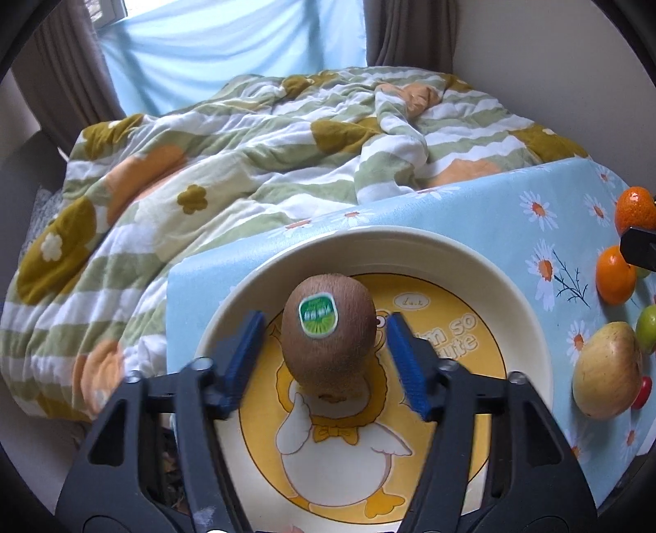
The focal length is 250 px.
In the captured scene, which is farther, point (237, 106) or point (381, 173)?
point (237, 106)

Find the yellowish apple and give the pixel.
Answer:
[607, 375]

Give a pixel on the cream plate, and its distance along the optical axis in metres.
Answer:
[529, 328], 0.106 metres

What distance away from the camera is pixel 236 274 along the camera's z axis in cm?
18.4

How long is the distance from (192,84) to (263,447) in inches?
54.98

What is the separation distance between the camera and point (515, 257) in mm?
167

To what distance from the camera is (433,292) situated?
0.151 m

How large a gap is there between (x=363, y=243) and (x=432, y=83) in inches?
36.03

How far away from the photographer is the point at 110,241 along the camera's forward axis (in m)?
0.398

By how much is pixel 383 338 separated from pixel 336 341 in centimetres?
6.0

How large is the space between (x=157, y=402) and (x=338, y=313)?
7.7 centimetres

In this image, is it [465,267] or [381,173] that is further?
[381,173]

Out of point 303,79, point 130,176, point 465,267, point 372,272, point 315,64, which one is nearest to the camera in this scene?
point 465,267

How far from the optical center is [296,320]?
100 millimetres

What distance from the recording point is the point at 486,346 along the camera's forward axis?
0.413 feet

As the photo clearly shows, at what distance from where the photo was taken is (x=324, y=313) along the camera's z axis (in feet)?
0.321

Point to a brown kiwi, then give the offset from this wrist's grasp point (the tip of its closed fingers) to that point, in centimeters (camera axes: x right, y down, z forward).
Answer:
(329, 336), offset (0.1, -0.2, -3.8)

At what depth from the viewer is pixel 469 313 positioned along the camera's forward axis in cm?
14.0

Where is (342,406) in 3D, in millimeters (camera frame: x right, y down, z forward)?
(9, 86, 121)

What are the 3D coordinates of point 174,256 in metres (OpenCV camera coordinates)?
(-0.301, 0.011, 0.436)
